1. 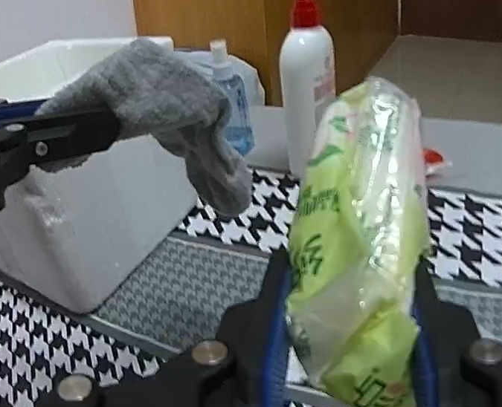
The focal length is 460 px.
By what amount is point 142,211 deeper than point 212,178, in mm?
Around 154 millimetres deeper.
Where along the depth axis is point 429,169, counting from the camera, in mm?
Close to 404 millimetres.
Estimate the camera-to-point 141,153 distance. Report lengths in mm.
It's roughly 352 millimetres from the lens.
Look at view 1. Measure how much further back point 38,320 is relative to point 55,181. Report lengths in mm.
About 50 millimetres.
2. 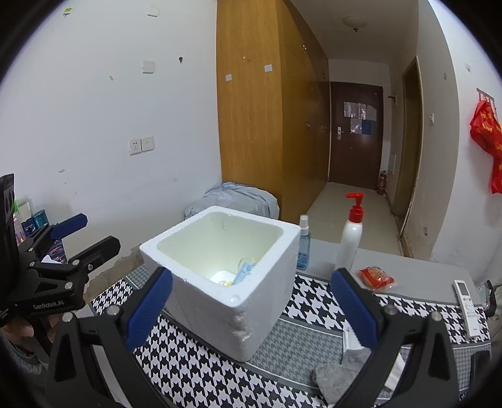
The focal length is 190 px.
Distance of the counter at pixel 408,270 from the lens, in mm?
Looks like 358 millimetres.
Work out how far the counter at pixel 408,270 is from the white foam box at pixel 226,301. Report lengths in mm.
About 477 millimetres apart.
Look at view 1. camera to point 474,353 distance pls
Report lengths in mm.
70 millimetres or so.
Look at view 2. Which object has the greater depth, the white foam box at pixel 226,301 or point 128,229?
Point 128,229 is the more distant one.
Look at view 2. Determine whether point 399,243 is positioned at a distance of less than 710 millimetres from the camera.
nope
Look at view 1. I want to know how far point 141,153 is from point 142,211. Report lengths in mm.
approx 47 millimetres
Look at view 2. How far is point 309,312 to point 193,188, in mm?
Straight line: 1324 millimetres.
